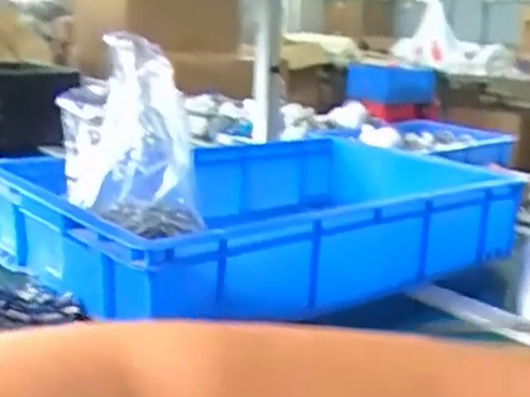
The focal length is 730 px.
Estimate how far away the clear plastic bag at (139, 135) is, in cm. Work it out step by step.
Edge pixels: (113, 31), (147, 238)
True span: about 26.7 cm
Span in pixels = sqrt((147 - 113)^2 + (238 - 31)^2) = 210 px
Distance = focal length * true span / span in pixels = 730 * 26.7 / 210 = 92.8 cm
